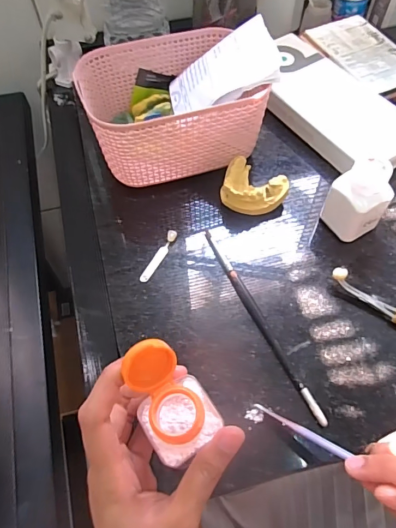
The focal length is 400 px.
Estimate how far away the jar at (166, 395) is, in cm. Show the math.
Edge pixels: (131, 346), (198, 451)
Actual span across the view ≈ 6.9 cm
Span in pixels = √((198 - 131)² + (451 - 346)²) = 125 px
Distance = focal length · actual span / span in pixels = 400 · 6.9 / 125 = 22.1 cm
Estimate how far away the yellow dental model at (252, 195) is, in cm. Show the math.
Edge pixels: (225, 172), (284, 199)
Actual span across the view ≈ 6.2 cm
Span in pixels = √((284 - 225)² + (199 - 172)²) = 65 px
Distance = focal length · actual span / span in pixels = 400 · 6.2 / 65 = 38.2 cm
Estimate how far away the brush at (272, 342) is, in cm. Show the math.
Edge pixels: (206, 232), (326, 428)
Actual span across the view ≈ 18.9 cm
Span in pixels = √((326 - 206)² + (428 - 232)²) = 230 px
Distance = focal length · actual span / span in pixels = 400 · 18.9 / 230 = 32.9 cm
